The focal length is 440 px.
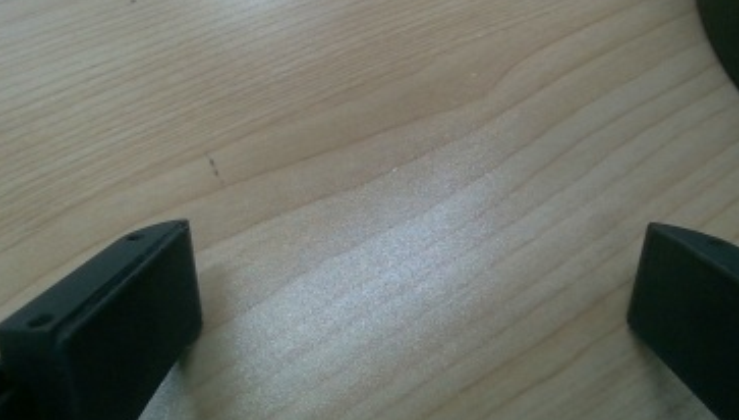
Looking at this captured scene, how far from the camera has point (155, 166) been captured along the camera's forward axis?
4.91 inches

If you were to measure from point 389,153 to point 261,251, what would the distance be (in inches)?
1.74

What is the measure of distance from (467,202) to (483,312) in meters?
0.030

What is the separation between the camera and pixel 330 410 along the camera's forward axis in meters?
0.097

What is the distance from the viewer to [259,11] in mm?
151

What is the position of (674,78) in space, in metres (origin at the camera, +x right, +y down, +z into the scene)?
(0.095, -0.041, 0.136)

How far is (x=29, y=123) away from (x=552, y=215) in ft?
0.502

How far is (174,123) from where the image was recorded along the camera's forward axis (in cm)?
13.1

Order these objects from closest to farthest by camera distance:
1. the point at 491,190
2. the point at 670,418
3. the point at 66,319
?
the point at 66,319 → the point at 670,418 → the point at 491,190

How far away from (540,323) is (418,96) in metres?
0.073

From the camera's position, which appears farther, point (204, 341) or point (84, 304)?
point (204, 341)

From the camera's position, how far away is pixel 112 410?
0.203ft

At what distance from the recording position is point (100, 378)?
0.195 feet

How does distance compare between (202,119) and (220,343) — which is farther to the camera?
(202,119)

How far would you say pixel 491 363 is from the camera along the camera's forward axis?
10.0cm

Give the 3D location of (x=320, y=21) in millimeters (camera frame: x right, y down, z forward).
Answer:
(-16, -63, 149)

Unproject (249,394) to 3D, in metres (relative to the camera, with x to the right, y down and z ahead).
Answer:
(-0.027, 0.042, 0.099)

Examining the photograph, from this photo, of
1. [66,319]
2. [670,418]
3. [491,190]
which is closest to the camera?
[66,319]

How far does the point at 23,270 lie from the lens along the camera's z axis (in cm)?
11.3

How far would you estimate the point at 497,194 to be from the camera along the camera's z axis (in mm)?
119

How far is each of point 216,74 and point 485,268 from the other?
100 mm

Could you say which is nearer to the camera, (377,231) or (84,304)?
(84,304)

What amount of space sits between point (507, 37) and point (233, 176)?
3.84 inches
